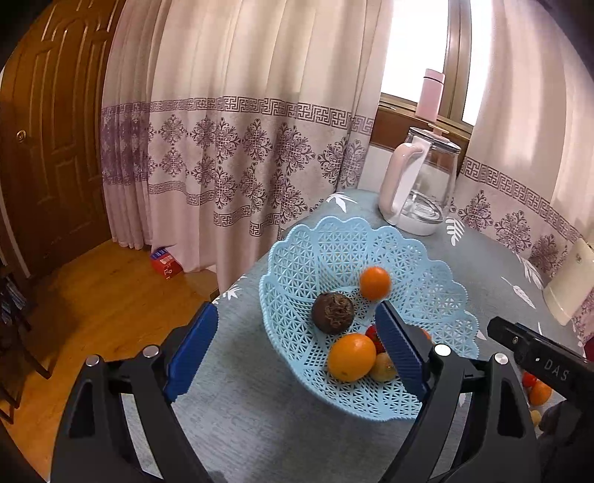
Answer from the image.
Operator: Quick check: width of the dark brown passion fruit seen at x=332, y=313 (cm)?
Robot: 4.1 centimeters
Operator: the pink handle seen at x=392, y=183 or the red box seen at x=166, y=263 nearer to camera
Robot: The pink handle
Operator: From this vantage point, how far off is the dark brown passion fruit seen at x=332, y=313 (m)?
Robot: 0.193 meters
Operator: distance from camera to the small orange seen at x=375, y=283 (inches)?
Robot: 8.7 inches
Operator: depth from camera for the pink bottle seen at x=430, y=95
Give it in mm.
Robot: 448 millimeters
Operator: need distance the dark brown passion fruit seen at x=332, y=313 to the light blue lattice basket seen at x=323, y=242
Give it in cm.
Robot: 8.4 centimeters
